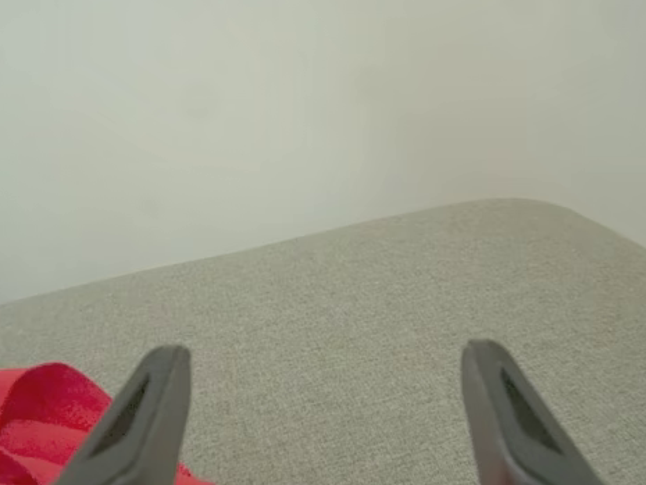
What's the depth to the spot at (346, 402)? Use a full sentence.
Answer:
From where the picture was taken, the spot at (346, 402) is about 305 mm away.
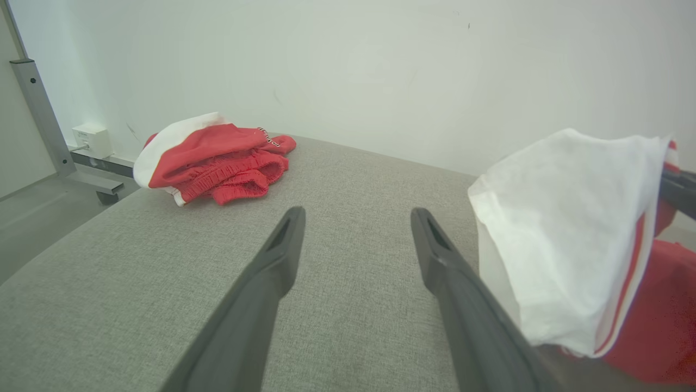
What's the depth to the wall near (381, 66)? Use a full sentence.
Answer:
From where the picture was taken, the wall near (381, 66) is about 583 mm away.
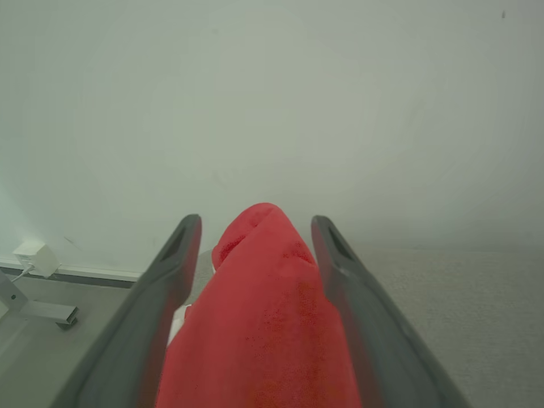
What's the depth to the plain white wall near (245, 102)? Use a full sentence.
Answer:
From where the picture was taken, the plain white wall near (245, 102) is about 429 mm away.
